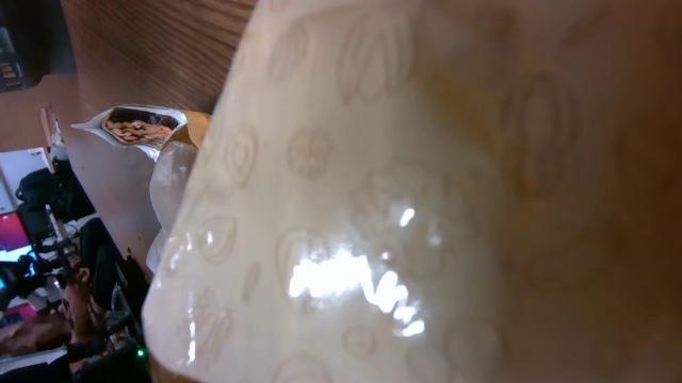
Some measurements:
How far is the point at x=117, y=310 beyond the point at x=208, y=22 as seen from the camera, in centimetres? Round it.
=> My estimate is 25cm.
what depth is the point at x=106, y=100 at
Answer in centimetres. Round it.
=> Looks like 31cm.
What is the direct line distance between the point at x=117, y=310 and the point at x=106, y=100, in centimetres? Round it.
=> 24cm
